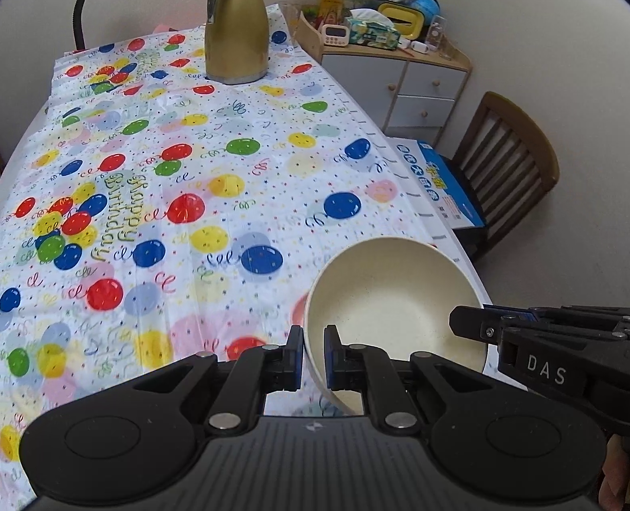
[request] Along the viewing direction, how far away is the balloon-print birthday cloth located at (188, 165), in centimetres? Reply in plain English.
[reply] Measured from the camera, the balloon-print birthday cloth located at (188, 165) is 39.3 cm away.
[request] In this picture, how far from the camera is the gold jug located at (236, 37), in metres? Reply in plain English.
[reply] Along the camera's viewing axis, the gold jug located at (236, 37) is 0.460 m out.
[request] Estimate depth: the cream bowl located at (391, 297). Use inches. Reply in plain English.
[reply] The camera sees the cream bowl located at (391, 297) at a depth of 7.4 in.
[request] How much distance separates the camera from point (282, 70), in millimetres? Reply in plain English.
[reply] The estimated depth of point (282, 70) from the camera is 586 mm.
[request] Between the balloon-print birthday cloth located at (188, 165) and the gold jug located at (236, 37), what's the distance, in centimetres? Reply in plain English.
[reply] The distance from the balloon-print birthday cloth located at (188, 165) to the gold jug located at (236, 37) is 30.7 cm.
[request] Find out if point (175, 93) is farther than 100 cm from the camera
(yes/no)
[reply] No
